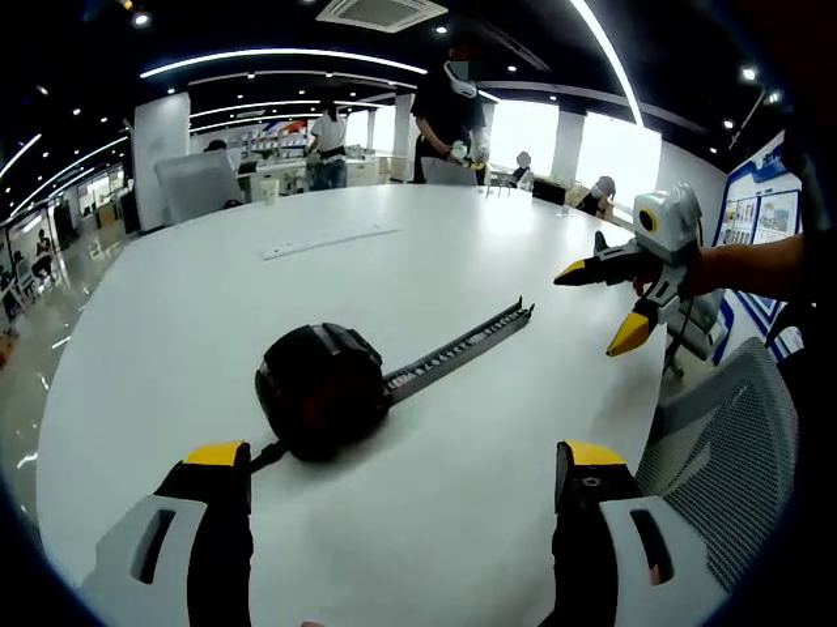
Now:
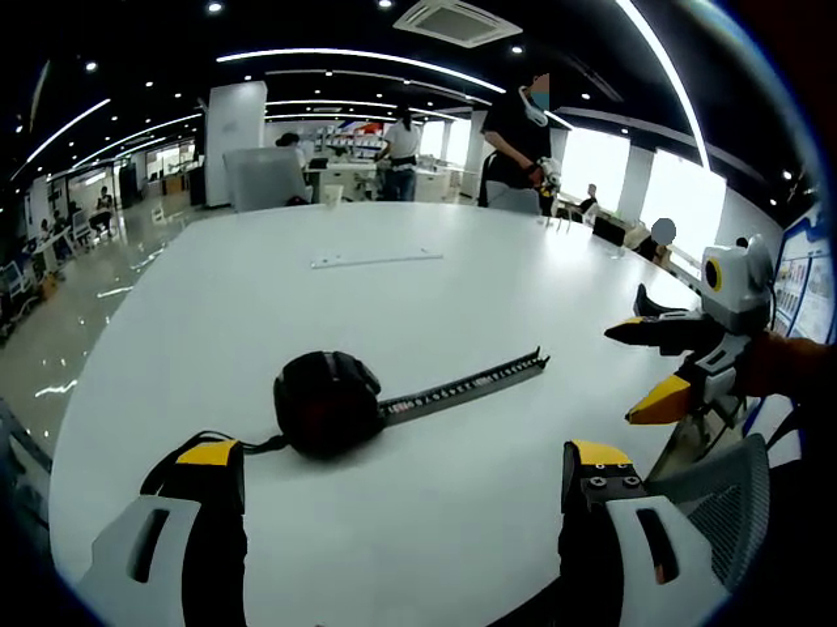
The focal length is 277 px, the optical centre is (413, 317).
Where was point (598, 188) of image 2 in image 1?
[530, 155]
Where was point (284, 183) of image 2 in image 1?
[217, 189]
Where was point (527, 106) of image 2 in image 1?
[453, 80]
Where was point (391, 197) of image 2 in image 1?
[326, 188]
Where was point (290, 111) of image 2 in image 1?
[214, 121]
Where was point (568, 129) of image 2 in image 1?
[495, 103]
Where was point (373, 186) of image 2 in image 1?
[304, 182]
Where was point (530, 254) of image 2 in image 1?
[479, 219]
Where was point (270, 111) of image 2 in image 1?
[194, 124]
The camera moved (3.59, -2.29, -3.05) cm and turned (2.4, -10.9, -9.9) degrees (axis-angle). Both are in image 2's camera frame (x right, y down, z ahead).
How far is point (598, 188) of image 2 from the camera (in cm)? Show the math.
Same point in image 1: (530, 155)
Lens distortion: too large to triangulate
Depth: about 409.2 cm
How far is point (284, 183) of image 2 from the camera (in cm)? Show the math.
Same point in image 1: (217, 189)
Lens distortion: too large to triangulate
Depth: about 110.3 cm
